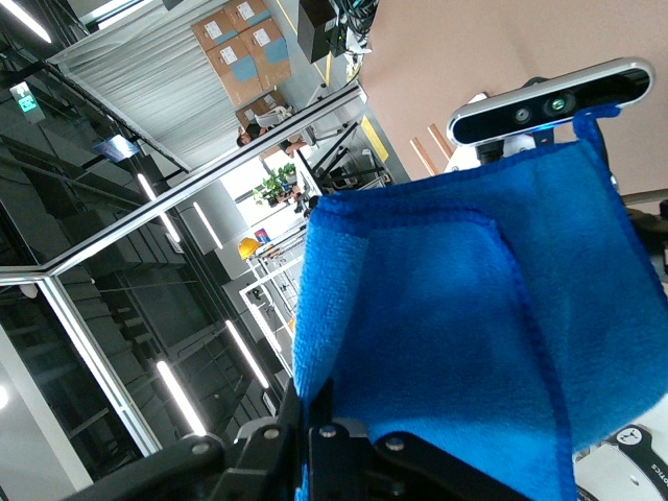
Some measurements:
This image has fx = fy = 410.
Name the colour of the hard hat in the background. yellow
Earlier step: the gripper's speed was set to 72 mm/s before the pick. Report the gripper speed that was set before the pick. 72 mm/s
Determine whether the surface at (362, 429) is positioned at a distance of less than 0.3 m from the camera. Yes
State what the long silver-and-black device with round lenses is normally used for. capturing images or video
Who is nearer to the camera, the surface at (141, 216) or the cloth near (460, 334)? The cloth near (460, 334)
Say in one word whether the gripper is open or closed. closed
